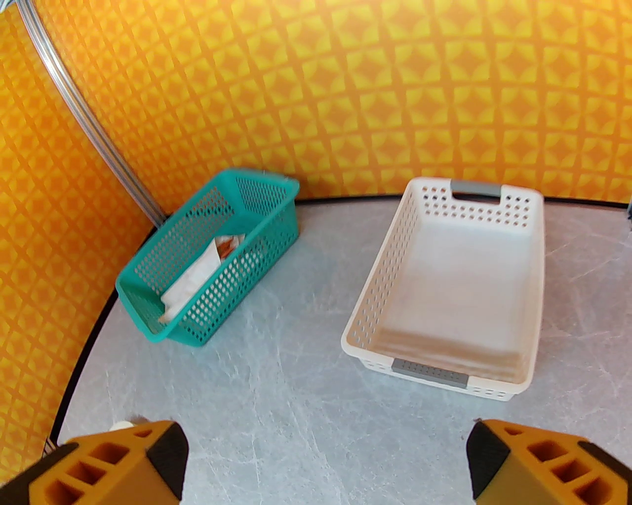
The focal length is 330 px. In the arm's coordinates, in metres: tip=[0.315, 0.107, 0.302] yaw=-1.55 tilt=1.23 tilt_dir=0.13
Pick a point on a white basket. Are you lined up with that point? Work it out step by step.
White basket: pixel (448, 309)
Where the gripper would land if lowered vertically: (402, 487)
Error right in the picture ≈ 0.089 m
Error up in the picture ≈ 0.219 m
Picture right, in the arm's axes = (cos(yaw), sin(yaw)) = (cos(-1.55), sin(-1.55)) = (0.021, -1.000)
Picture up, in the arm's axes = (-sin(yaw), cos(yaw)) = (1.000, 0.021)
Move = error right · picture right + error up · picture up = 0.089 · (0.021, -1.000) + 0.219 · (1.000, 0.021) = (0.221, -0.084) m
Target = tip + move = (0.315, 0.107) + (0.221, -0.084) = (0.536, 0.023) m
Length of the move = √(0.221² + (-0.084)²) = 0.236 m
Lined up (within 0.02 m)? 0.236 ≥ 0.02, so no
